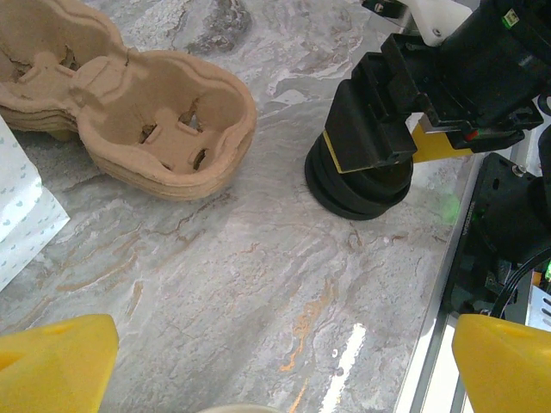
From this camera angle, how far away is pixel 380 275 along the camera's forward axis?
282 mm

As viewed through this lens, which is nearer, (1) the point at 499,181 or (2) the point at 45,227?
(2) the point at 45,227

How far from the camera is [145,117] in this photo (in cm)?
26.1

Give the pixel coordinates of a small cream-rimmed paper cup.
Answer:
(231, 408)

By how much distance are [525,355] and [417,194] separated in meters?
0.28

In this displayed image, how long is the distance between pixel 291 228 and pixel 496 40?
183mm

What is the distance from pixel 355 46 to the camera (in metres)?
0.41

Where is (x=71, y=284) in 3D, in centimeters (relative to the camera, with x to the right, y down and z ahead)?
(-14.0, 5.2, 22.6)

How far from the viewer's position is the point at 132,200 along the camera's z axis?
0.859 feet

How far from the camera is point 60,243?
236mm

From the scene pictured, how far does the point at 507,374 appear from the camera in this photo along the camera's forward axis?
72mm

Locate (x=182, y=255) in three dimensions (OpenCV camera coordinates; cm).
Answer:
(-7.3, 3.6, 25.2)

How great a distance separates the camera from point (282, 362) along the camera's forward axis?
0.772 feet

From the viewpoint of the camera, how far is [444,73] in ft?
0.61

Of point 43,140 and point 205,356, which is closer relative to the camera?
point 205,356

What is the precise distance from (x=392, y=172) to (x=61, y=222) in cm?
25.0

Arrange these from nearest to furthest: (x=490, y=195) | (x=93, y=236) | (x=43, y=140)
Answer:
(x=93, y=236) → (x=43, y=140) → (x=490, y=195)

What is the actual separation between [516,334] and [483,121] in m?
0.15
